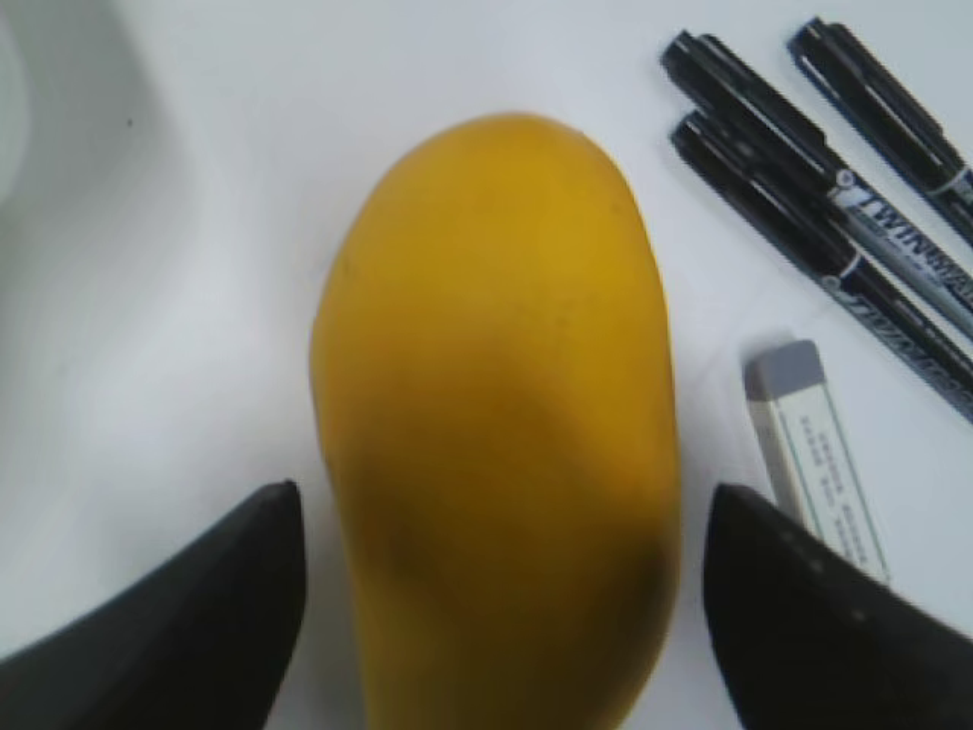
Fingertips to the grey-ended white eraser: how far?

approximately 8cm

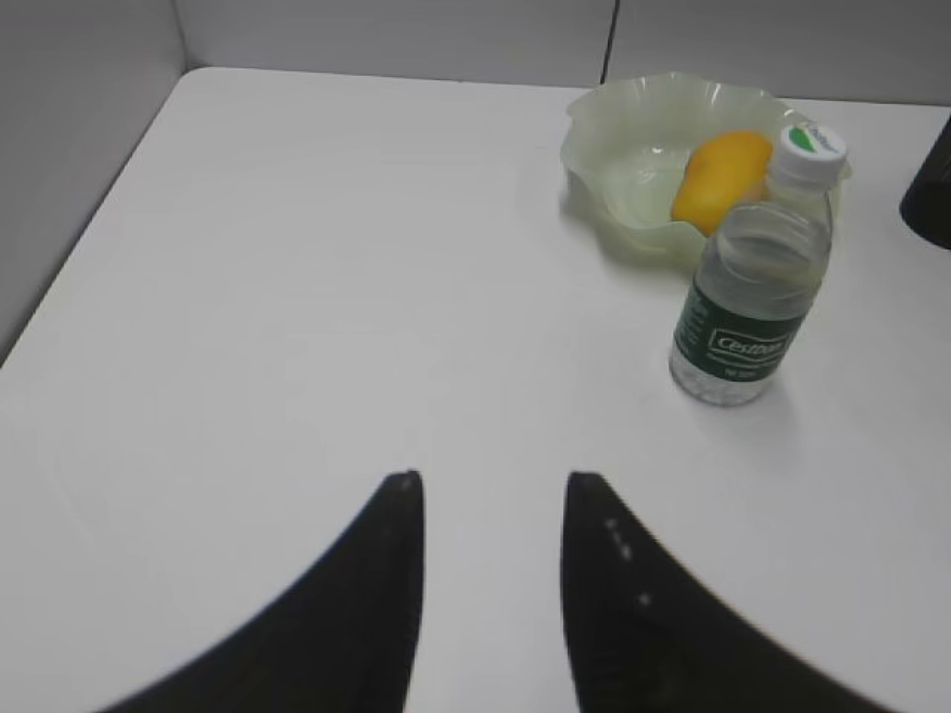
Fingertips to the bottle at (758, 278): how far?

approximately 29cm

